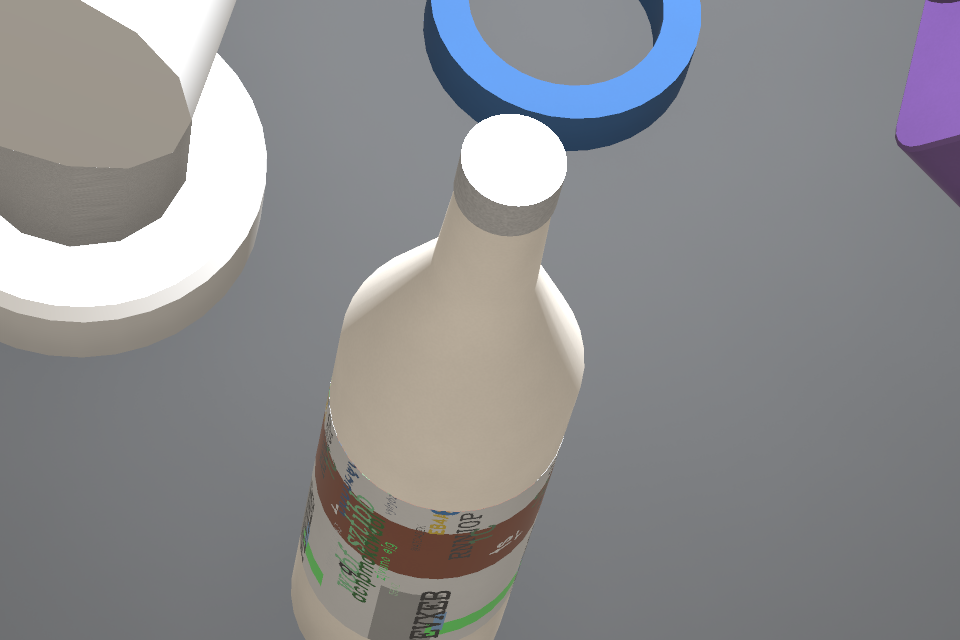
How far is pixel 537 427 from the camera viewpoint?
105.1 cm

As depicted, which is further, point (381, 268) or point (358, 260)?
point (358, 260)

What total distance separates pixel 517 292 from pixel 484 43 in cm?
32.3

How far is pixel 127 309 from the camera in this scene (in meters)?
1.231

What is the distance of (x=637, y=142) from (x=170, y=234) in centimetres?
19.6

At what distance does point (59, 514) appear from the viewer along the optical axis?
1.226m

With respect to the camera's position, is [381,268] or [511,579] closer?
[381,268]

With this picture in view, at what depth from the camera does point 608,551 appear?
4.091ft

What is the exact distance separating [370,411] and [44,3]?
16.4cm

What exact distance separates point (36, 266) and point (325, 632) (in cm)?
16.9

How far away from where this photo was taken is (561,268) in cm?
130.0

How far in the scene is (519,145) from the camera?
0.968m

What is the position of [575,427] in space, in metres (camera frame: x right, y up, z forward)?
(0.035, -0.039, 1.269)

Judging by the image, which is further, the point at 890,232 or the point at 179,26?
the point at 890,232

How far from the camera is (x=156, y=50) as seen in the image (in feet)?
3.544

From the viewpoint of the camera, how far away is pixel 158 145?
1127 millimetres

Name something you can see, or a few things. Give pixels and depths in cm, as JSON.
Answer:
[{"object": "bottle", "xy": [444, 411], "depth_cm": 103.7}]

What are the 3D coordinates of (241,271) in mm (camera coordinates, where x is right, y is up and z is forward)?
(-88, 18, 1276)
